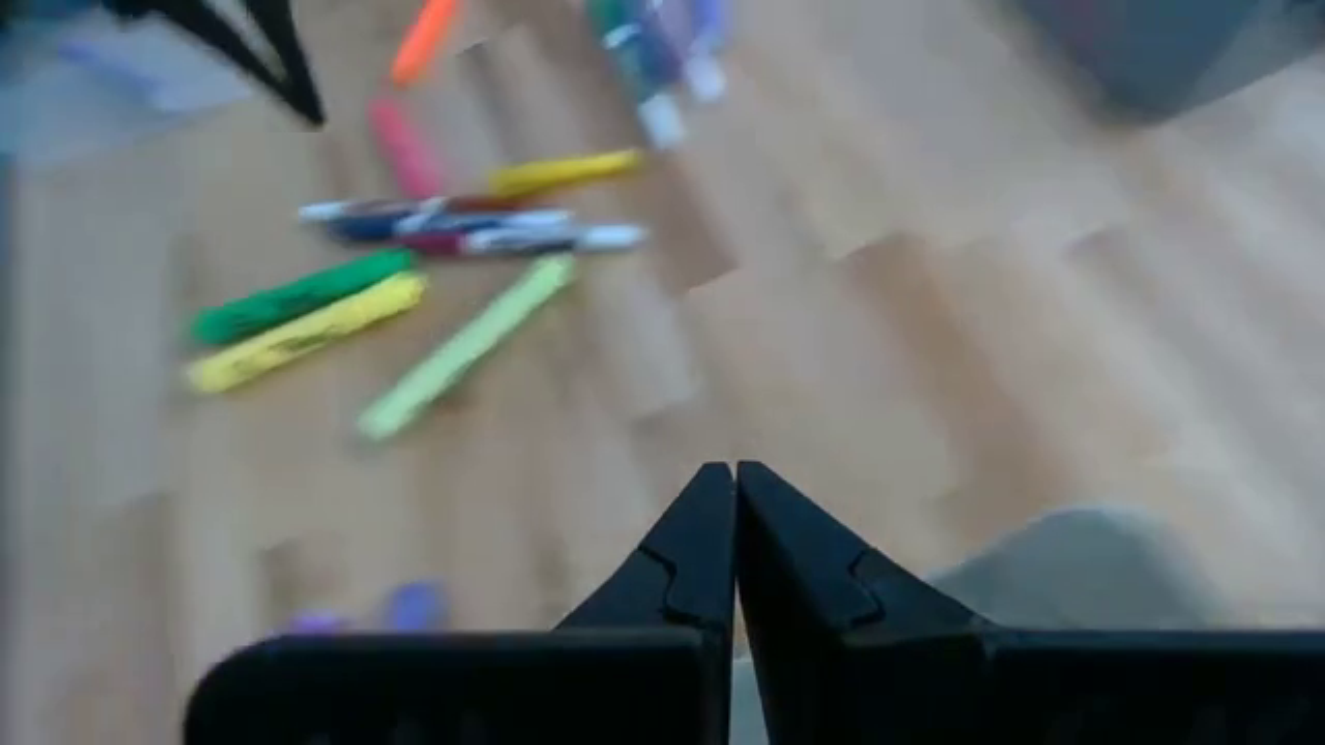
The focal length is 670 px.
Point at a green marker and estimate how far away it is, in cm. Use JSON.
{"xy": [232, 321], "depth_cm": 35.1}
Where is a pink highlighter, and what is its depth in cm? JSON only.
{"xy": [410, 158], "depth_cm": 38.5}
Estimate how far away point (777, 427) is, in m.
0.295
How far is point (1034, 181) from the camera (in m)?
0.319
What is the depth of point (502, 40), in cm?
42.0
